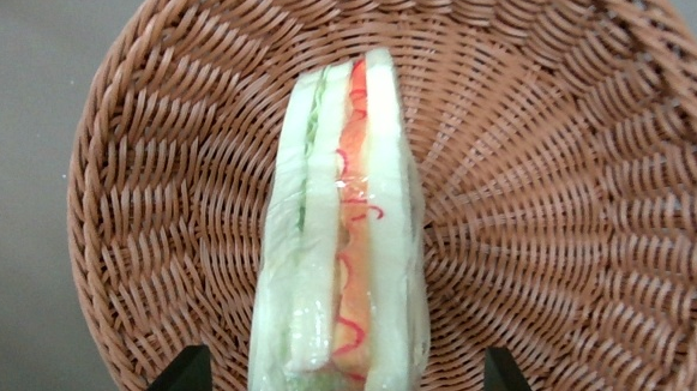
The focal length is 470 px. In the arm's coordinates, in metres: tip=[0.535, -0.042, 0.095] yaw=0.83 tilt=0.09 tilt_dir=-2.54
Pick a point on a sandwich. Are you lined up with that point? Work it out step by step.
Sandwich: at (341, 259)
Spot straight below the gripper: (351, 354)
Gap right in the picture ≈ -0.002 m
Gap up in the picture ≈ 0.036 m
Picture right, in the arm's axes = (cos(yaw), sin(yaw)) = (cos(0.83), sin(0.83)) = (0.675, 0.738)
Picture up, in the arm's axes = (-sin(yaw), cos(yaw)) = (-0.738, 0.675)
Move = gap right × picture right + gap up × picture up = -0.002 × (0.675, 0.738) + 0.036 × (-0.738, 0.675) = (-0.028, 0.023) m
New position = tip + move = (0.535, -0.042) + (-0.028, 0.023) = (0.507, -0.019) m
Length of the move = √((-0.028)² + 0.023²) = 0.036 m
Lined up (within 0.02 m)? 0.036 ≥ 0.02, so no
